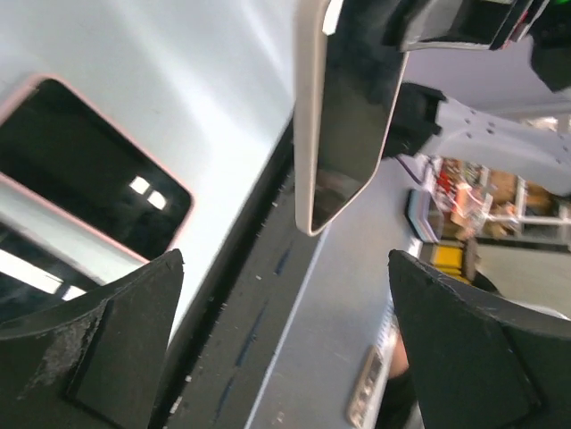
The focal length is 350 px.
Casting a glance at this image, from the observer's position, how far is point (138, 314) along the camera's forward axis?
0.342 feet

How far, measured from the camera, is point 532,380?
0.061 meters

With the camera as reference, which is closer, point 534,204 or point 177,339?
point 177,339

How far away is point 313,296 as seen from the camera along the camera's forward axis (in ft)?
1.686

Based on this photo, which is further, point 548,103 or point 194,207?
point 548,103

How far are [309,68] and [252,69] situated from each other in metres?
0.283

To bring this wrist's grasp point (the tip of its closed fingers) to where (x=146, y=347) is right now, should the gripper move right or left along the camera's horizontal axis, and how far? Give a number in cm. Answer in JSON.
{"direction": "left", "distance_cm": 4.3}

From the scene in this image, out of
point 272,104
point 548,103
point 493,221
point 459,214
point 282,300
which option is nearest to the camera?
point 272,104

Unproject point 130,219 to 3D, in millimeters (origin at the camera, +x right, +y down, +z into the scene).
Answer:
(-124, 2, 272)

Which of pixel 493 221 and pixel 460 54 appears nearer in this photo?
pixel 460 54

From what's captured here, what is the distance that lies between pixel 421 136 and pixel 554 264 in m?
4.455

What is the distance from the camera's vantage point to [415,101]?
16.89 inches

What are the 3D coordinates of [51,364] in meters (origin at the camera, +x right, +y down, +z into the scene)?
(-0.046, 0.028, 0.067)

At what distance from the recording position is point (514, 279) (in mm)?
4101

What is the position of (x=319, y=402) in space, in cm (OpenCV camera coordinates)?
(4.9, 29.4, 55.0)

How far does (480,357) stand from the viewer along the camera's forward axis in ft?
0.253

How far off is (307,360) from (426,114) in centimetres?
37.6

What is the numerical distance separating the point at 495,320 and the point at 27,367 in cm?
9.2

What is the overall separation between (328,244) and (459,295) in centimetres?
45.1

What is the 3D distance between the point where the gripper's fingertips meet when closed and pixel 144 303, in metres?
0.060

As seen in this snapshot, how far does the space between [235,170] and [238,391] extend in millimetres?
247

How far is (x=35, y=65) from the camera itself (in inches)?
8.78

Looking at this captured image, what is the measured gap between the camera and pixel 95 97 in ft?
0.831

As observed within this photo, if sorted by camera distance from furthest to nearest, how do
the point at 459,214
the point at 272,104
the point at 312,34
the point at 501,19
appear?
the point at 459,214 > the point at 272,104 > the point at 501,19 > the point at 312,34

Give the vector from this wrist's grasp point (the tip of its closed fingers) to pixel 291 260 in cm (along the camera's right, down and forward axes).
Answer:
(0.5, 3.9, 31.1)

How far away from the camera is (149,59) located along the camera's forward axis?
0.938 ft

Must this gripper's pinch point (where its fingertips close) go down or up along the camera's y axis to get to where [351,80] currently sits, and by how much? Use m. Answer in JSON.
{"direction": "up", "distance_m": 0.080}
